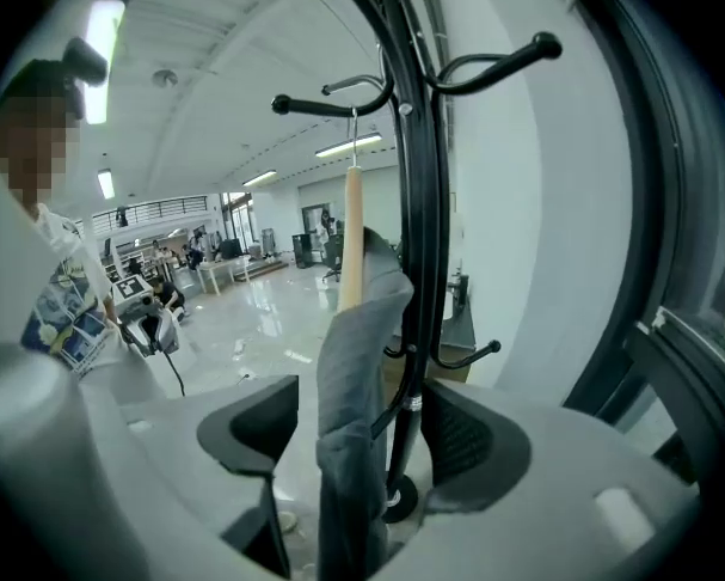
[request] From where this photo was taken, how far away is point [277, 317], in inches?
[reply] Around 97.1 in.
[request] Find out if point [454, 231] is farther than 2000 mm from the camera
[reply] No.
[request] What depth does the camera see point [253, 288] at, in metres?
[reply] Around 3.695 m.
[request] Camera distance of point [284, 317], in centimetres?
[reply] Around 247.2 cm.
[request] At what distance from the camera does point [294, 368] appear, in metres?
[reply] Around 1.551 m.
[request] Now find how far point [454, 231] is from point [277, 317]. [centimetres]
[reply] Around 250.3 cm.
